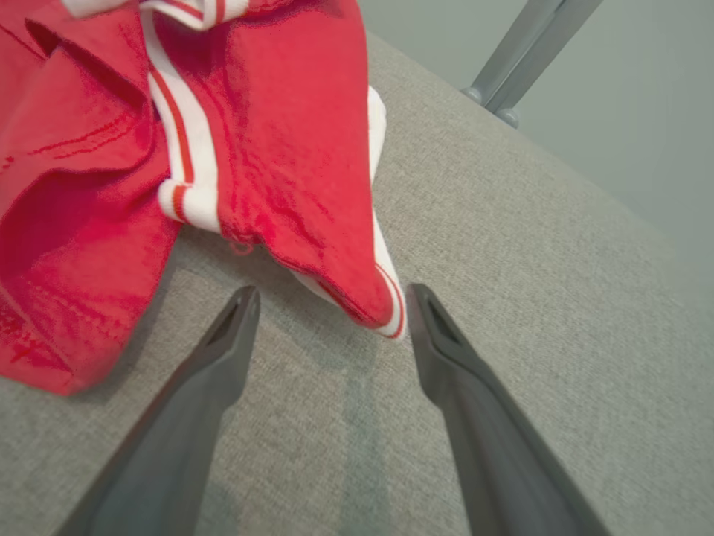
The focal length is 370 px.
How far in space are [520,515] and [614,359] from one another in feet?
0.520

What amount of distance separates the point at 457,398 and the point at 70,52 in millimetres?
154

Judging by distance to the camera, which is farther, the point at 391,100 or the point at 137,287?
the point at 391,100

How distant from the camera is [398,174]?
183mm

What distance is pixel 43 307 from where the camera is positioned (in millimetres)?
84

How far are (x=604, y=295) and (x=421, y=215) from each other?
0.108m

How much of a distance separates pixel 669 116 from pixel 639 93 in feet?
0.147

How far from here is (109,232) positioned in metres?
0.100

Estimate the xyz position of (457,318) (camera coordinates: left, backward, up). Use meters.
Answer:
(-0.040, -0.154, -0.020)

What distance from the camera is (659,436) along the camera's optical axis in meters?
0.171

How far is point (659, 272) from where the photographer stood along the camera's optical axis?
23.2 centimetres

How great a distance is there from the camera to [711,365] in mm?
209

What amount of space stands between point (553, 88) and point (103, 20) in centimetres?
53.4

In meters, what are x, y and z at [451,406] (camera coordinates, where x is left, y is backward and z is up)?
(-0.020, -0.080, -0.029)

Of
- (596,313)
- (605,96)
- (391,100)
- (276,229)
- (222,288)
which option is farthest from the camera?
(605,96)

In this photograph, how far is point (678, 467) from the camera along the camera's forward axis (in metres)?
0.167

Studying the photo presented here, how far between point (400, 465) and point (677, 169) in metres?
0.577

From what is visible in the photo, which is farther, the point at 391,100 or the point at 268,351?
the point at 391,100

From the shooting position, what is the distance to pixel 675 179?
1.650 feet

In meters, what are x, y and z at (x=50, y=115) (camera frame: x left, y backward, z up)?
(0.091, -0.097, 0.045)

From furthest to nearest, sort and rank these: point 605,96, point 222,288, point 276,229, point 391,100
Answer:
point 605,96
point 391,100
point 222,288
point 276,229

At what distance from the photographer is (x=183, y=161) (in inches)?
4.27

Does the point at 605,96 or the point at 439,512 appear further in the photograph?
the point at 605,96
